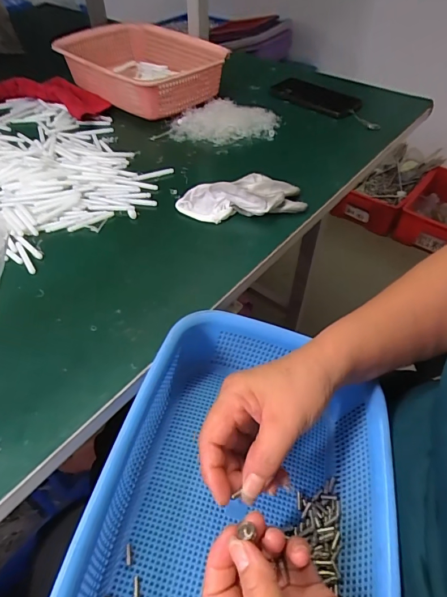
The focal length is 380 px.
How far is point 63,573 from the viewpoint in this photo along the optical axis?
226 millimetres

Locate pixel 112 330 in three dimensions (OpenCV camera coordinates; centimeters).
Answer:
(-10.6, 3.1, 36.7)

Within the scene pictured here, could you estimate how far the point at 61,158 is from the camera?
55.7cm

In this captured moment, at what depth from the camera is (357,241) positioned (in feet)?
4.742

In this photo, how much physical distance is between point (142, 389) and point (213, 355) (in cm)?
11.0

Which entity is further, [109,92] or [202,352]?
[109,92]

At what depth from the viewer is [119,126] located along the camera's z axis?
63.1 centimetres

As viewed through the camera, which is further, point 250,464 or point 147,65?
point 147,65

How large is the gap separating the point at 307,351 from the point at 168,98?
49.6 centimetres

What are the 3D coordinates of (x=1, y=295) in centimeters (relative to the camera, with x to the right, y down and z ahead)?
(-22.6, -0.3, 39.0)

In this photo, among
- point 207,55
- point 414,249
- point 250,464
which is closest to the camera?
point 250,464

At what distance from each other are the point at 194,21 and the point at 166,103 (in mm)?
209

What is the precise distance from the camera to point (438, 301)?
1.079 feet

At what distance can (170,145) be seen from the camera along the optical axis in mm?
592

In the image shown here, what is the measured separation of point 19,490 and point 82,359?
11.0 cm

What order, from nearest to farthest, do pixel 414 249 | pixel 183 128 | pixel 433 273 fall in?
pixel 433 273 < pixel 183 128 < pixel 414 249

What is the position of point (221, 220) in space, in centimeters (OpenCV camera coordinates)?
(-0.2, -9.5, 46.6)

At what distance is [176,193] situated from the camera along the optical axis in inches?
19.95

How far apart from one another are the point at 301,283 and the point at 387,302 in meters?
0.730

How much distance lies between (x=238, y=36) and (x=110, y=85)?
1130mm

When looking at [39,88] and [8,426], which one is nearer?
[8,426]

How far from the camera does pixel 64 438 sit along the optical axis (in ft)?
0.981

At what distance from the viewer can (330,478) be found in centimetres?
35.6
